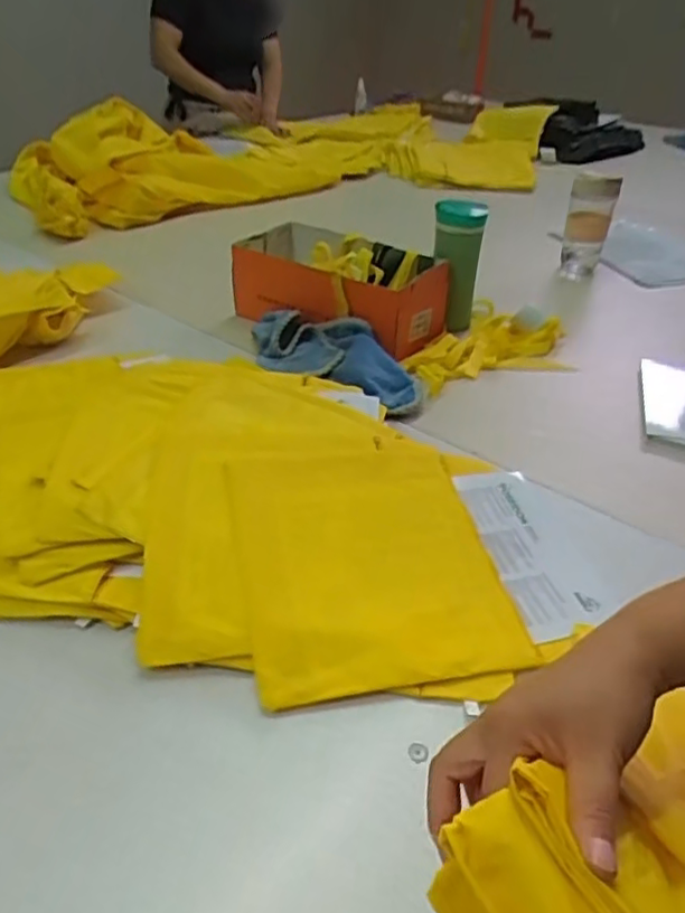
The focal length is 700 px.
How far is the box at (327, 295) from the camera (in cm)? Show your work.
Opposite edges: (231, 259), (446, 317)
Real size ≈ 34.2 cm
Size in the image = √((446 - 231)² + (317 - 259)²) = 223 px
Depth = focal length × real size / size in the image = 700 × 34.2 / 223 = 107.4 cm
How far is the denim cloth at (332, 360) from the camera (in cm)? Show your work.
Opposite edges: (252, 328), (423, 395)
Real size ≈ 25.0 cm
Size in the image = √((423 - 252)² + (395 - 328)²) = 184 px
Depth = focal length × real size / size in the image = 700 × 25.0 / 184 = 95.1 cm
